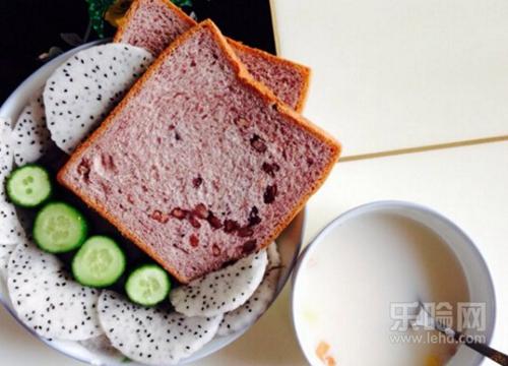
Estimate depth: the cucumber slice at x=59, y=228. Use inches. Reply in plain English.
From the lens, the cucumber slice at x=59, y=228 is about 23.3 in away.
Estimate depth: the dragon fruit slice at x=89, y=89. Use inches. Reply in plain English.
From the lens, the dragon fruit slice at x=89, y=89 is about 22.8 in away.
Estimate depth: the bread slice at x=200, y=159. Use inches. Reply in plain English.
From the lens, the bread slice at x=200, y=159 is about 23.3 in away.
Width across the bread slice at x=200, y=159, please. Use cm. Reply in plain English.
Measured across, the bread slice at x=200, y=159 comes to 12.6 cm.
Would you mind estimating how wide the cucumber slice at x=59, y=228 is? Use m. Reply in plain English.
From the image, the width of the cucumber slice at x=59, y=228 is estimated at 0.029 m.
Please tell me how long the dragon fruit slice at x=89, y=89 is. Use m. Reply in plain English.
The length of the dragon fruit slice at x=89, y=89 is about 0.063 m.
